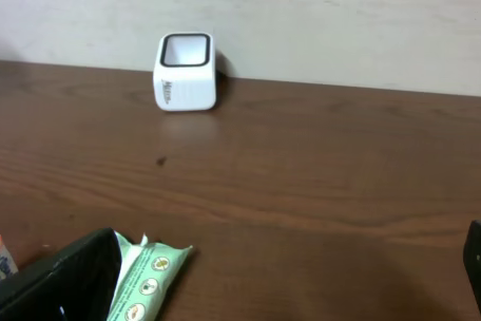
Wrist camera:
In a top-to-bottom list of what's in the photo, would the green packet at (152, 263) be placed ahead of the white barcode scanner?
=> No
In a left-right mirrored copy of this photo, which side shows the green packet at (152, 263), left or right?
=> Right
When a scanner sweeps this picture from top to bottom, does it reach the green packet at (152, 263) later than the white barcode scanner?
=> Yes
